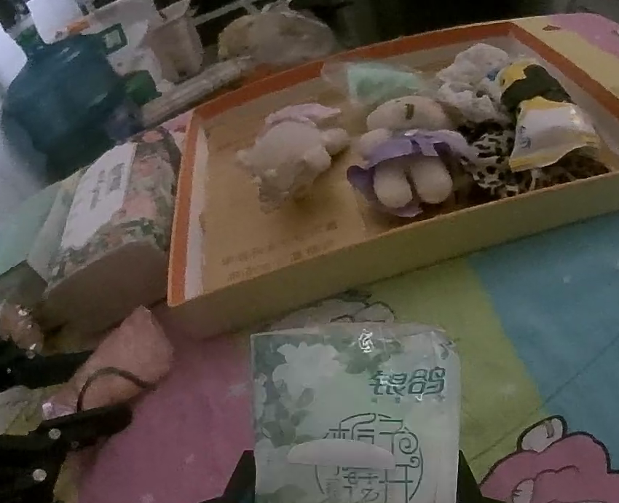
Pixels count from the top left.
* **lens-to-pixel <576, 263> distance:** 0.20 metres.
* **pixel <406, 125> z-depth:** 0.26 metres.
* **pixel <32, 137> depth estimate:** 0.90 metres.
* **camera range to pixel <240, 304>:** 0.23 metres.
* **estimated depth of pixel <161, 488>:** 0.19 metres.
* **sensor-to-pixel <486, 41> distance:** 0.36 metres.
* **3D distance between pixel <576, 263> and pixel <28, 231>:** 0.35 metres.
